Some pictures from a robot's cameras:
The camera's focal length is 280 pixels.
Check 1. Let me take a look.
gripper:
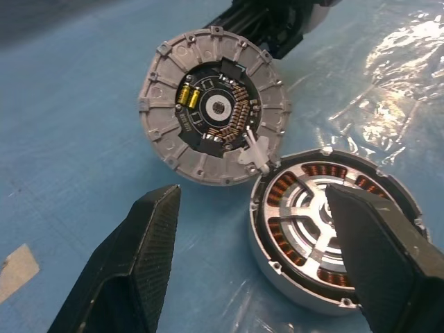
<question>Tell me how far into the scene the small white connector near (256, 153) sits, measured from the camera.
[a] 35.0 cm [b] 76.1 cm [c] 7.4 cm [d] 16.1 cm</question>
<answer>d</answer>
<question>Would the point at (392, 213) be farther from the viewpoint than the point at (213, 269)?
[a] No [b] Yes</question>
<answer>a</answer>
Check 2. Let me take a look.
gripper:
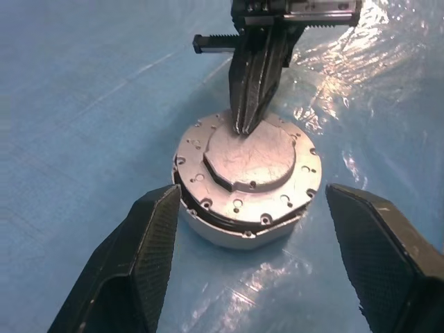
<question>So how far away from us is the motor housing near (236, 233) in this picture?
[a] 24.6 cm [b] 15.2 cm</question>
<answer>b</answer>
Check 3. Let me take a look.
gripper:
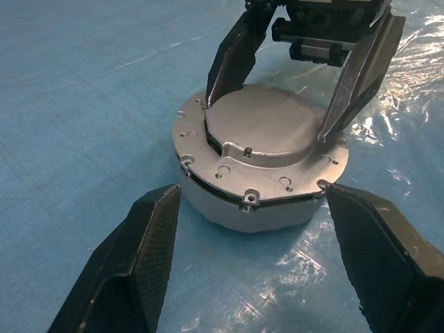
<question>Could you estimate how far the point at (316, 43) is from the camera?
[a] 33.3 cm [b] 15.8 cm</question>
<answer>b</answer>
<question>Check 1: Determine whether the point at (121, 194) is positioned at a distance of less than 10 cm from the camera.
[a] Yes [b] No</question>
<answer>b</answer>
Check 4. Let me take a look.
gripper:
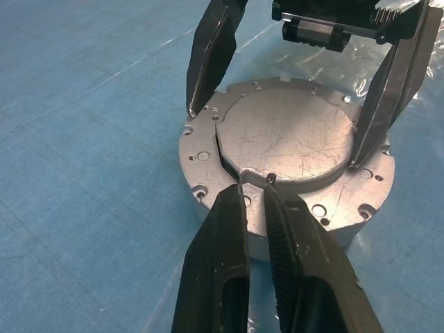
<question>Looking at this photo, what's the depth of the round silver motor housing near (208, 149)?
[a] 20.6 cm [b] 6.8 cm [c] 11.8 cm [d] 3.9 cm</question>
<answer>c</answer>
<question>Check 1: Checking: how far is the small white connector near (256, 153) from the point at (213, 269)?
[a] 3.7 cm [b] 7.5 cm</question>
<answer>b</answer>
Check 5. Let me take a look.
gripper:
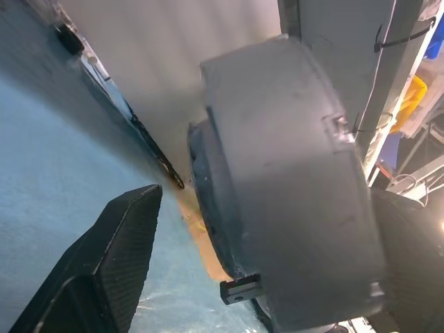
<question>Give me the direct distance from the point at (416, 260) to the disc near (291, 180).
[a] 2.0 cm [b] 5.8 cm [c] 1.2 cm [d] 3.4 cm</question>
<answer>d</answer>
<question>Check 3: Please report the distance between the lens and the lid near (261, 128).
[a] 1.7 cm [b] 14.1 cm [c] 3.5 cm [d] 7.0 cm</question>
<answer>b</answer>
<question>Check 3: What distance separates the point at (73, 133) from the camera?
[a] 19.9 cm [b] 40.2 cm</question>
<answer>a</answer>
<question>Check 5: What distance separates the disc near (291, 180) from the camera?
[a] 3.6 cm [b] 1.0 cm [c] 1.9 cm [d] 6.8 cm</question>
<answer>d</answer>
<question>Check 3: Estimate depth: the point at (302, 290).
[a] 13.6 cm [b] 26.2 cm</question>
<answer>a</answer>
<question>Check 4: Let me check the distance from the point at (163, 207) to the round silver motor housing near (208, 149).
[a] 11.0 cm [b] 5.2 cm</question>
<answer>b</answer>
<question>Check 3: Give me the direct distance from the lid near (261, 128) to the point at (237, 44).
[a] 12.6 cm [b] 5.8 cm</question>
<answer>b</answer>
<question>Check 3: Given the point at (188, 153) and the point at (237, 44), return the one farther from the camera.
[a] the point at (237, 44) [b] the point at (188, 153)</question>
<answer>a</answer>
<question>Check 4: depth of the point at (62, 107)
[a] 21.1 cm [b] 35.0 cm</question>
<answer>a</answer>
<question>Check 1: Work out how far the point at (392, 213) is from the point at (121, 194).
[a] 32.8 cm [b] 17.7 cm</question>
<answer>b</answer>
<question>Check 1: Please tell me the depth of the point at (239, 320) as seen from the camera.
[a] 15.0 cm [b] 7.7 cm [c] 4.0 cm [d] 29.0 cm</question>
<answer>a</answer>
